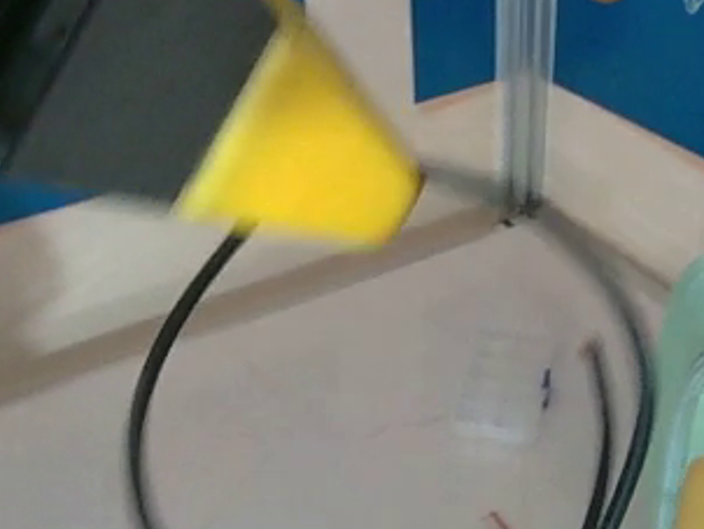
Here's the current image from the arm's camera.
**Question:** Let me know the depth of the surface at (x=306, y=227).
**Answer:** 15.4cm

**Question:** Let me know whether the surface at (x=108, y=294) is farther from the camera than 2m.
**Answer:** no

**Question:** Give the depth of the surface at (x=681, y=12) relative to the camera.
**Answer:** 74.9cm

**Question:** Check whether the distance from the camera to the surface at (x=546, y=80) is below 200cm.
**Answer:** yes

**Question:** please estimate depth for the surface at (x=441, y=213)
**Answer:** 99.3cm

